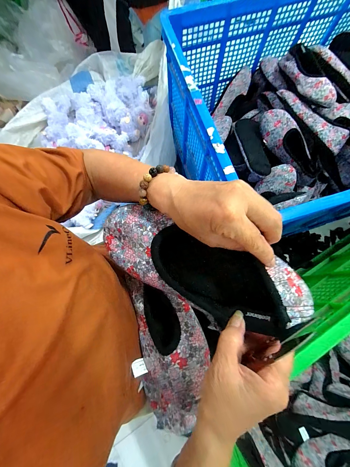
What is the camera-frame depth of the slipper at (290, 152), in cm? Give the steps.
Opposite edges: (265, 112), (314, 180)
Physical size across the line of sight ≈ 27.0 cm
Apparent size = √((314 - 265)² + (180 - 112)²) = 84 px
Focal length ≈ 200 px
Depth = focal length × physical size / apparent size = 200 × 27.0 / 84 = 64.3 cm
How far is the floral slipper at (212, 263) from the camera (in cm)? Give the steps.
Opposite edges: (103, 232), (313, 313)
Physical size across the line of sight ≈ 26.5 cm
Apparent size = √((313 - 103)² + (313 - 232)²) = 225 px
Depth = focal length × physical size / apparent size = 200 × 26.5 / 225 = 23.6 cm
